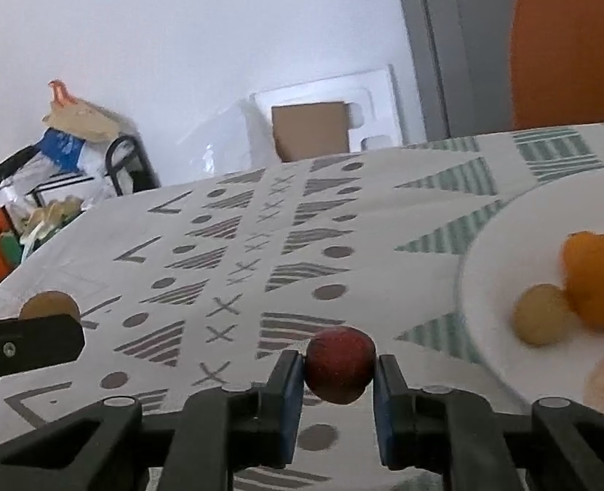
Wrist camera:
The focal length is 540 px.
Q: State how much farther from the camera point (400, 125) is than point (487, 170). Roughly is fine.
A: 4ft
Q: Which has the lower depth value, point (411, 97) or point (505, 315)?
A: point (505, 315)
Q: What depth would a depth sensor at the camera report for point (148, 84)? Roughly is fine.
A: 6ft
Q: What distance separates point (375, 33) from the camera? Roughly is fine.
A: 5ft
